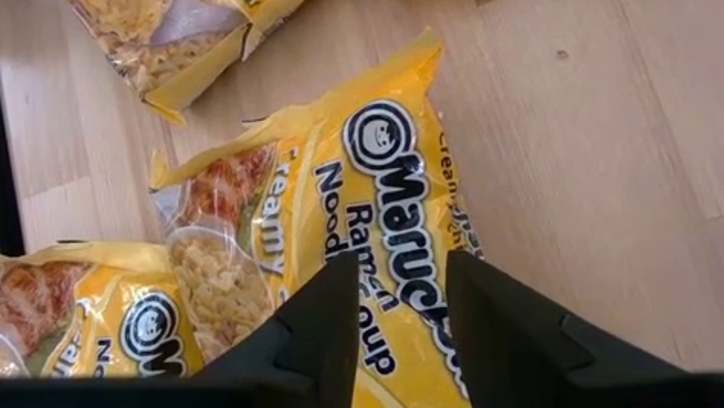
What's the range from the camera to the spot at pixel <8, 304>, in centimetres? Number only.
19.2
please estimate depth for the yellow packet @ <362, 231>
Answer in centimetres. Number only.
15.5
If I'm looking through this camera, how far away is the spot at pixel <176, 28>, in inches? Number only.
7.4
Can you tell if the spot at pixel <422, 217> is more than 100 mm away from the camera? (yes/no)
Yes.
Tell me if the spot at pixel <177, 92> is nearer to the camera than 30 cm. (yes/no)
Yes.
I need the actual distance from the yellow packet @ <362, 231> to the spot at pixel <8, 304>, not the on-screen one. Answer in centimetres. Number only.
14.6
